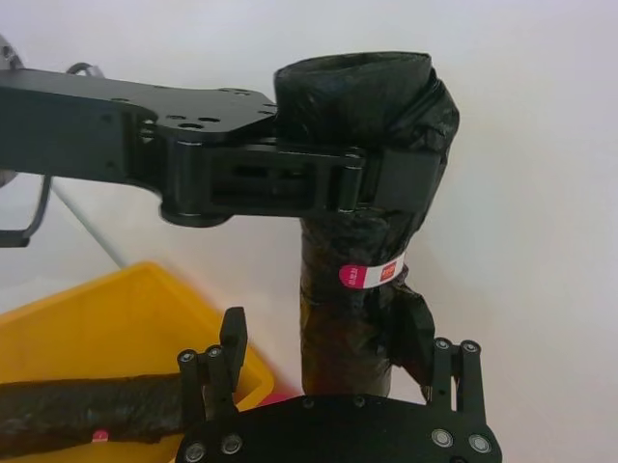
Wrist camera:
Question: How far does the camera sit from the garbage bag at pixel (353,241), in mm?
Answer: 119 mm

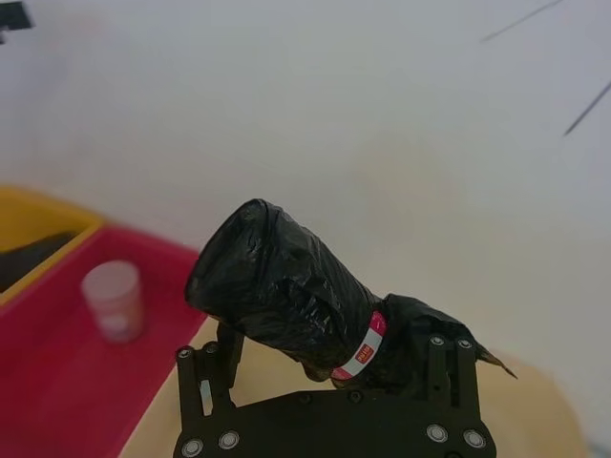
Question: How far does the camera sit from the roll at pixel (277,286), in mm?
Answer: 111 mm

